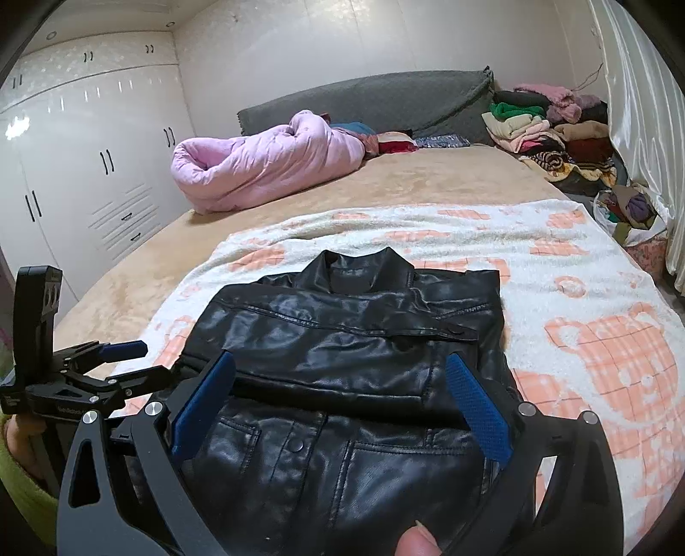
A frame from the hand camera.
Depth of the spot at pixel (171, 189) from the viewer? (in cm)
212 centimetres

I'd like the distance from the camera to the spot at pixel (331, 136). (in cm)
106 centimetres

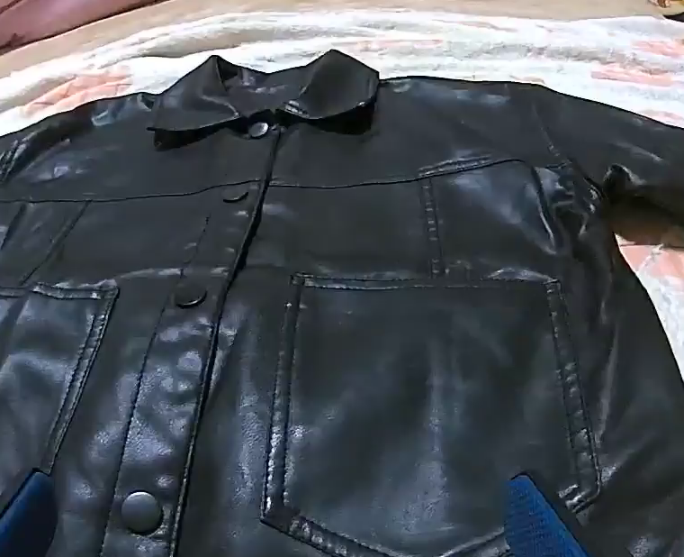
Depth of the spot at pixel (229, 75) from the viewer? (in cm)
51 centimetres

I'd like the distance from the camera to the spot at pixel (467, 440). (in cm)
20 centimetres

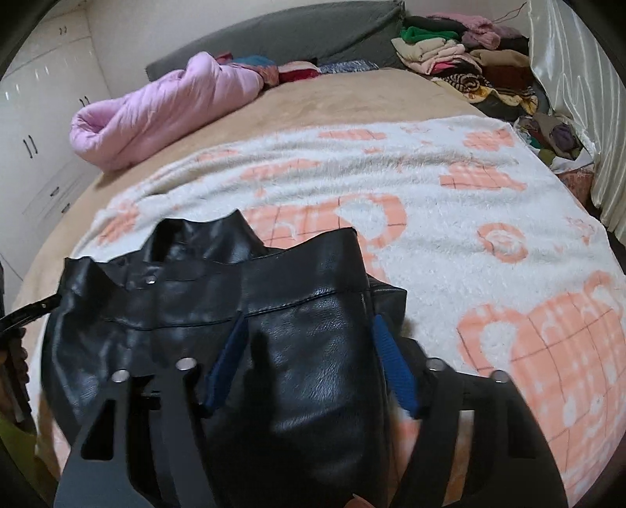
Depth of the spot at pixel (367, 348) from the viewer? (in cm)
11 centimetres

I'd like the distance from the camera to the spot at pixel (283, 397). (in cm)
11 centimetres

